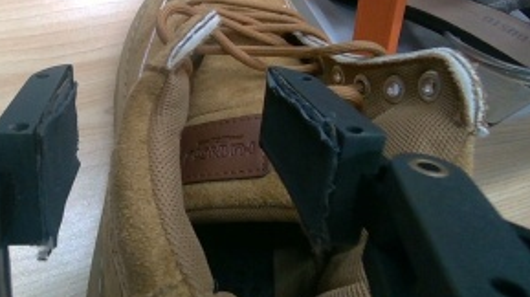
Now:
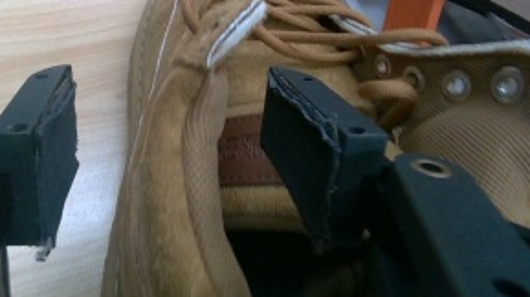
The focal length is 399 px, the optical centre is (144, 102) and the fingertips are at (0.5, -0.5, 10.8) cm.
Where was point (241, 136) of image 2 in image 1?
[211, 139]
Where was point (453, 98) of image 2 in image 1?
[391, 99]
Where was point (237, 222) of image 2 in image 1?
[206, 215]
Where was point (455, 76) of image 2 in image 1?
[392, 80]
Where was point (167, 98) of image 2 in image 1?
[136, 96]
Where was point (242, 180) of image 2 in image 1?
[211, 177]
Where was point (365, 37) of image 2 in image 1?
[318, 49]
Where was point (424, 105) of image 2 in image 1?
[369, 107]
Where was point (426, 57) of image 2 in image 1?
[368, 65]
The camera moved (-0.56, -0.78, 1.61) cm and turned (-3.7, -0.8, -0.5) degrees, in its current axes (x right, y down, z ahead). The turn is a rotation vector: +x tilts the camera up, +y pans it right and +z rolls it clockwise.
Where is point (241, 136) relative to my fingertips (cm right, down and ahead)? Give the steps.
In image 1: (211, 139)
Lens distortion: small
With the camera's turn undone = (211, 139) rotated by (3.7, 0.8, 0.5) degrees = (216, 114)
Shift in x = 216 - 241 = -25 px
Pixels from centre = 216 - 144 = 72 px
Depth = (focal length * move right - pixels from centre * move ahead) / shift = (399 * (-0.56) - 72 * 1.61) / (-25) = (-223.44 - 115.92) / (-25) = -339.36 / (-25) = 13.6 cm
Right of the camera = (x - centre x) * depth / focal length = (241 - 144) * 13.6 / 399 = 3.3 cm
Down from the camera = (y - centre y) * depth / focal length = (136 - 102) * 13.6 / 399 = 1.2 cm
From the fingertips = (right, down, depth) - fingertips = (3.3, 1.2, 13.6) - (0.5, -0.5, 10.8) = (2.8, 1.7, 2.8) cm
Between the fingers? no
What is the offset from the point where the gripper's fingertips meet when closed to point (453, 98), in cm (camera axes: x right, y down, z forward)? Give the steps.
In image 1: (391, 99)
Lens distortion: small
With the camera's turn undone = (391, 99) rotated by (3.7, 0.8, 0.5) degrees = (400, 75)
Shift in x = 400 - 453 = -53 px
Pixels from centre = 400 - 144 = 256 px
Depth = (focal length * move right - pixels from centre * move ahead) / shift = (399 * (-0.56) - 256 * 1.61) / (-53) = (-223.44 - 412.16) / (-53) = -635.6 / (-53) = 12.0 cm
Right of the camera = (x - centre x) * depth / focal length = (453 - 144) * 12.0 / 399 = 9.3 cm
Down from the camera = (y - centre y) * depth / focal length = (98 - 102) * 12.0 / 399 = -0.1 cm
From the fingertips = (right, down, depth) - fingertips = (9.3, -0.1, 12.0) - (0.5, -0.5, 10.8) = (8.8, 0.4, 1.2) cm
Between the fingers? no
